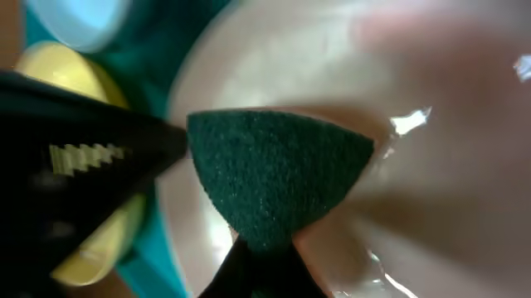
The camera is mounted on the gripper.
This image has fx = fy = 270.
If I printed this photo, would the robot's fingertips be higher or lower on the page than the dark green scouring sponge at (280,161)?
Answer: In the photo, the robot's fingertips appear lower than the dark green scouring sponge at (280,161).
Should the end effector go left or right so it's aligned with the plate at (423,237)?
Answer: Should be right.
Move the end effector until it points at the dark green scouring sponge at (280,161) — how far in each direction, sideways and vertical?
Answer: About 0.5cm to the right and 3.7cm up.
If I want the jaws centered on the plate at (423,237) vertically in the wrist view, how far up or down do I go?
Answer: Just 0.2cm up.
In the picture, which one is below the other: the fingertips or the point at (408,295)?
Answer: In the picture, the point at (408,295) is below the fingertips.
